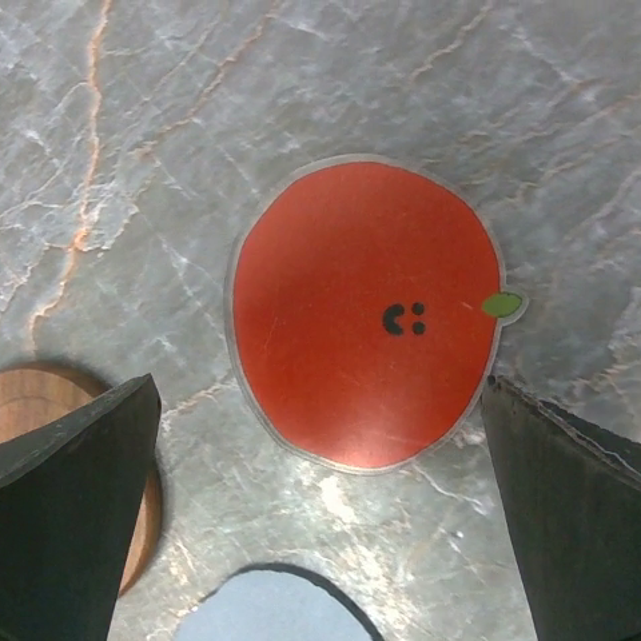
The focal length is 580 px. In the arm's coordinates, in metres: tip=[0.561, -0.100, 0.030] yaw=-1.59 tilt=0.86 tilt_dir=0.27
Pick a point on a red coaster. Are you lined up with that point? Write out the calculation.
Red coaster: at (367, 299)
Going straight down, the gripper lands at: (328, 381)
Gap right in the image ≈ 0.011 m
Gap up in the image ≈ 0.022 m
Image right, in the arm's axes = (cos(yaw), sin(yaw)) = (cos(-1.59), sin(-1.59)) = (-0.019, -1.000)
Image up, in the arm's axes = (-sin(yaw), cos(yaw)) = (1.000, -0.019)
Move = gap right × image right + gap up × image up = 0.011 × (-0.019, -1.000) + 0.022 × (1.000, -0.019) = (0.022, -0.011) m
New position = tip + move = (0.561, -0.100) + (0.022, -0.011) = (0.583, -0.111) m
Length of the move = √(0.022² + (-0.011)²) = 0.025 m
Lined up (within 0.02 m)? 0.025 ≥ 0.02, so no
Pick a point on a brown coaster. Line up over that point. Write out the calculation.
Brown coaster: at (30, 394)
Going straight down, the gripper lands at: (328, 381)
Gap right in the image ≈ -0.109 m
Gap up in the image ≈ -0.011 m
Image right, in the arm's axes = (cos(yaw), sin(yaw)) = (cos(-1.59), sin(-1.59)) = (-0.019, -1.000)
Image up, in the arm's axes = (-sin(yaw), cos(yaw)) = (1.000, -0.019)
Move = gap right × image right + gap up × image up = -0.109 × (-0.019, -1.000) + (-0.011) × (1.000, -0.019) = (-0.009, 0.109) m
New position = tip + move = (0.561, -0.100) + (-0.009, 0.109) = (0.552, 0.009) m
Length of the move = √((-0.009)² + 0.109²) = 0.109 m
Lined up already (within 0.02 m)? 0.109 ≥ 0.02, so no
